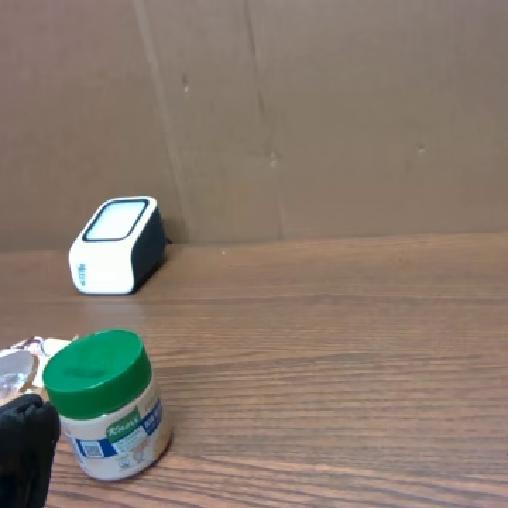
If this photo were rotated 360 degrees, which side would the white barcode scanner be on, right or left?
left
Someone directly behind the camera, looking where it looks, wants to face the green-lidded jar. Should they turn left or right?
left
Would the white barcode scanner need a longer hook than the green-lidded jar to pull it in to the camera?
yes
